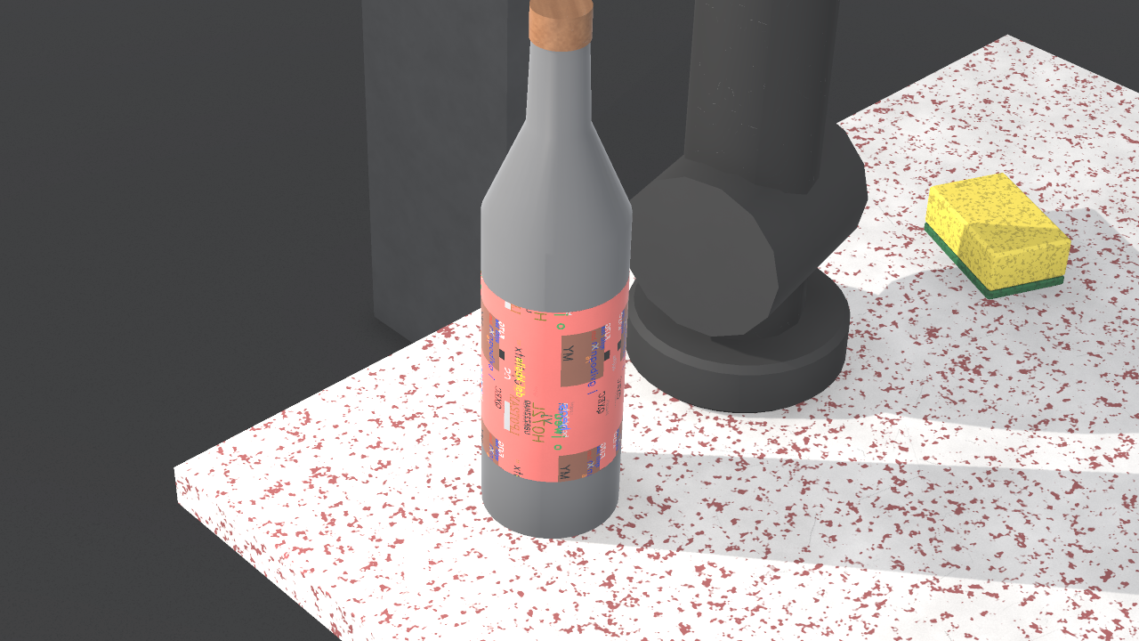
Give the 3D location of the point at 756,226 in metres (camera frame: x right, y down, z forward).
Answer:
(0.102, -0.051, 1.148)

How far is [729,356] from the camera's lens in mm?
1213

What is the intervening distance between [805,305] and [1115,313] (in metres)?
0.21

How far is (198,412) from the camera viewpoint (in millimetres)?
2673

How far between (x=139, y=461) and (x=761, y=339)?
1.52 meters

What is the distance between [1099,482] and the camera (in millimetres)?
1184

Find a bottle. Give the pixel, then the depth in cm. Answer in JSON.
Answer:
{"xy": [554, 299], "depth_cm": 104.3}

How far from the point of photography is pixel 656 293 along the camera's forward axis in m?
1.21

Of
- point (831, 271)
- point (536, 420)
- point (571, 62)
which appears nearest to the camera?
point (571, 62)

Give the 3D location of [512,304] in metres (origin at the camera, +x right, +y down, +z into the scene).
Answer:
(-0.029, -0.008, 1.053)

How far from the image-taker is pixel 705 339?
1.23 m

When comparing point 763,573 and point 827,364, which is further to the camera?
point 827,364

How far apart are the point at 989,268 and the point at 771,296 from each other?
21.1 cm

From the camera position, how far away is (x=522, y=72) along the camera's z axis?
2424 millimetres

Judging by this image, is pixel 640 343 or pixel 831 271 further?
pixel 831 271

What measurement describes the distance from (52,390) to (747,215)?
5.698 feet

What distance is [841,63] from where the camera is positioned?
11.302 ft

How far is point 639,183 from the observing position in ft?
10.28
